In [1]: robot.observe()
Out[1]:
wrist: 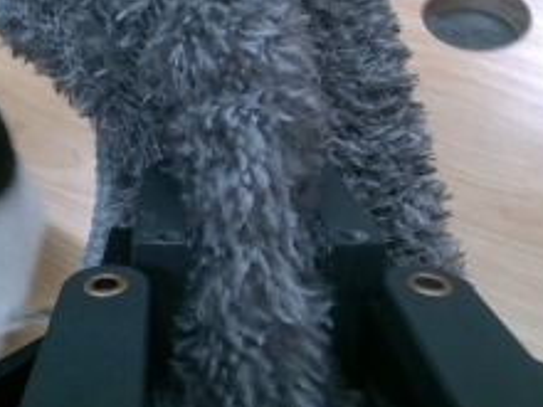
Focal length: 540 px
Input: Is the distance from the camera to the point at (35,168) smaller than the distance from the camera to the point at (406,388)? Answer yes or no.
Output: no
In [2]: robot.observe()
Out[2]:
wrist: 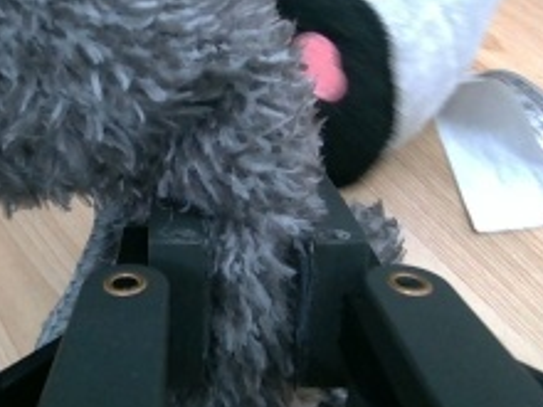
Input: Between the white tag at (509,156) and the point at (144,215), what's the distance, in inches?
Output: approx 7 inches
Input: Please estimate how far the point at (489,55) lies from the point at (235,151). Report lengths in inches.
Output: Estimated: 8 inches.
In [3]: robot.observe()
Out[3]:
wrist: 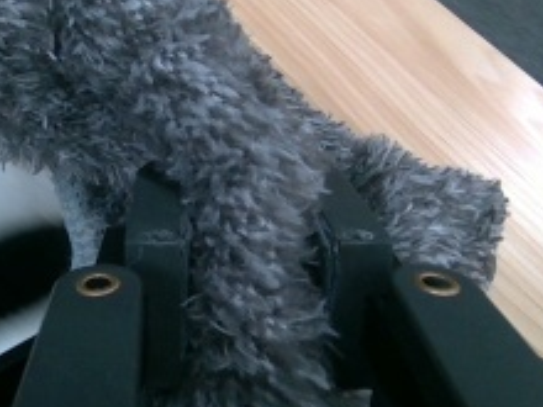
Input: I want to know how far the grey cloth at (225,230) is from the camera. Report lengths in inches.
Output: 3 inches from the camera.
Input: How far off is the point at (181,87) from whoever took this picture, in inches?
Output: Roughly 3 inches from the viewpoint.
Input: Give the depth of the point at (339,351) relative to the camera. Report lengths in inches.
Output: The point at (339,351) sits about 3 inches away.
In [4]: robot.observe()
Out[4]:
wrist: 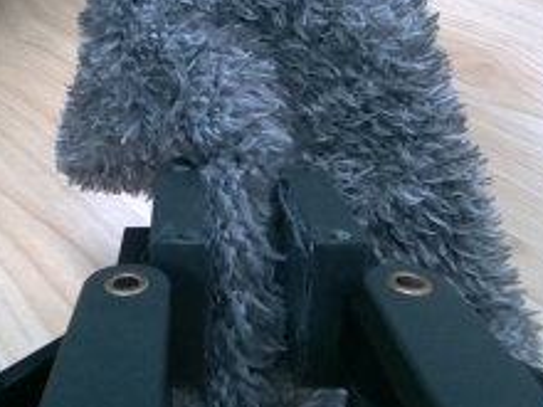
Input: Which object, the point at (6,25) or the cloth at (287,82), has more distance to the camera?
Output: That would be the point at (6,25).
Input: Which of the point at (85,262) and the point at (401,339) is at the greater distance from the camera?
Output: My answer is the point at (85,262).
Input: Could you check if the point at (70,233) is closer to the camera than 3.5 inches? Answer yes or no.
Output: no
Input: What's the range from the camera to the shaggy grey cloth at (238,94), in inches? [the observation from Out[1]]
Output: Its depth is about 3 inches.
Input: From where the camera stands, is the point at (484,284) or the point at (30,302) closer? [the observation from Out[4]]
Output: The point at (484,284) is the nearer one.
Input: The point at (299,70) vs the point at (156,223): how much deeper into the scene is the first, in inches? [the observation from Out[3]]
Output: Depth difference is 9 inches.
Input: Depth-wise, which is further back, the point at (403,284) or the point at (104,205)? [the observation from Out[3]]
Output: The point at (104,205) lies farther out.
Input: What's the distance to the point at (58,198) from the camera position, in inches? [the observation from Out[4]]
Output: 8 inches, roughly.
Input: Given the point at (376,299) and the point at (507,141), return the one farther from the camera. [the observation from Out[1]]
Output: It would be the point at (507,141).
